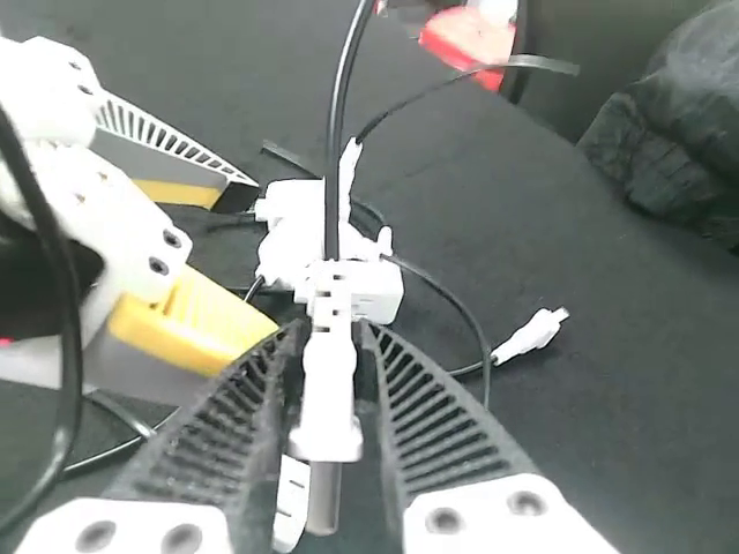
[request] Seen from the camera, which is farther off, point [658, 439] or the white two-prong plug at [329, 398]? Tell me briefly.
[reply] Point [658, 439] lies farther out.
[request] Depth difference? point [301, 100] vs. point [151, 529]. Measure in inches. Tell me briefly.
[reply] About 14.2 inches further away.
[request] Depth to point [237, 484], please. Measure in inches. Tell me briefly.
[reply] It's about 3.3 inches away.
